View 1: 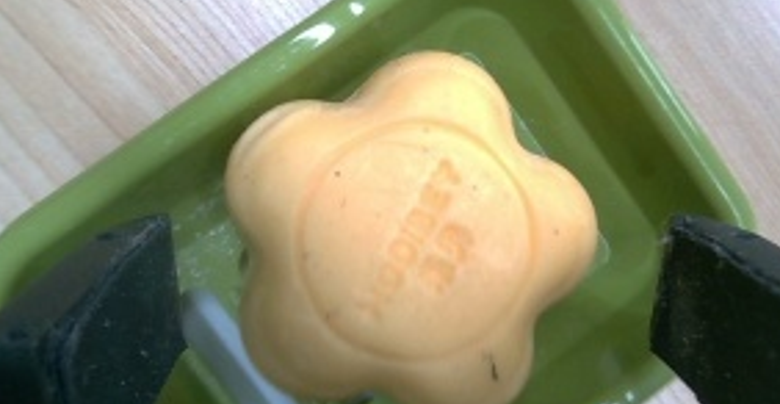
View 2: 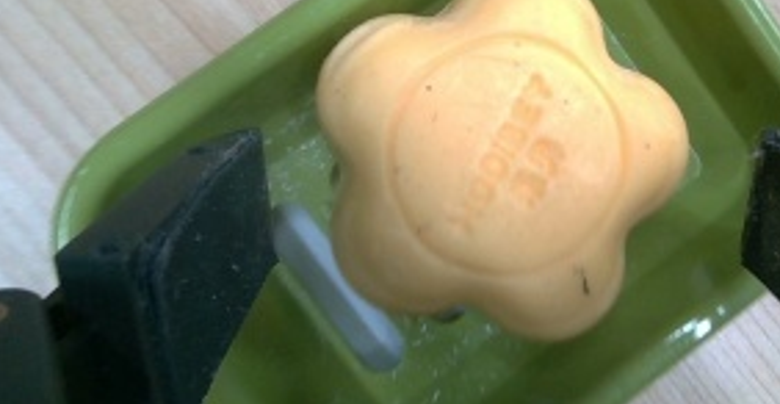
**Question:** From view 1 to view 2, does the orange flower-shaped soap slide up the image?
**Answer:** yes

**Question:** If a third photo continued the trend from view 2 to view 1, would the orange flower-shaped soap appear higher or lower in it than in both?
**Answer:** lower

